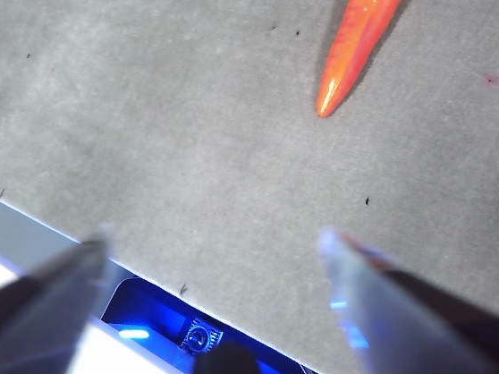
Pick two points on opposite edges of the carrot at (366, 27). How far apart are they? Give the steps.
Actual size: about 3.4 cm
Edges: (344, 15), (381, 35)
Apparent size = sqrt((381 - 344)^2 + (35 - 15)^2) = 42 px
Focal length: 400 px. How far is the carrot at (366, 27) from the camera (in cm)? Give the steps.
Depth = focal length * actual size / apparent size = 400 * 3.4 / 42 = 32.4 cm
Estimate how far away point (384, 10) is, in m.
0.325
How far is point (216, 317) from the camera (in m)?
0.319
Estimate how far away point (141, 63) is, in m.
0.407
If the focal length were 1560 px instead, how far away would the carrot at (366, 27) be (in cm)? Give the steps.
Depth = focal length * actual size / apparent size = 1560 * 3.4 / 42 = 126.3 cm
